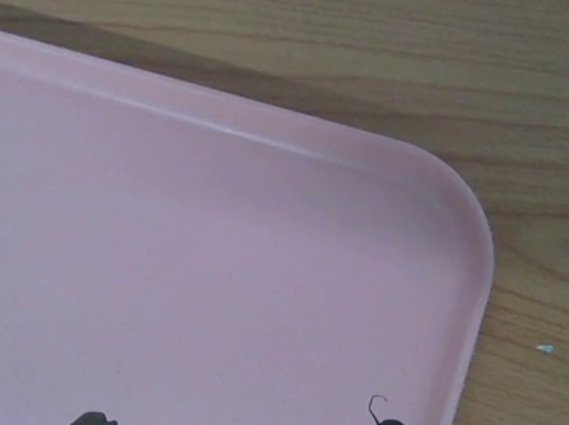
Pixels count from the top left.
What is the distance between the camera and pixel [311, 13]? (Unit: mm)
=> about 205mm
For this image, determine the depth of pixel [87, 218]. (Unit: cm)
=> about 19cm
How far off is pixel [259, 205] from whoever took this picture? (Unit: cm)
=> about 19cm
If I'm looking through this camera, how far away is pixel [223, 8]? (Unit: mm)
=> about 207mm
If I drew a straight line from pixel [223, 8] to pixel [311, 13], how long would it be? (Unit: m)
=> about 0.03m
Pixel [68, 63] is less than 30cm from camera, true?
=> yes
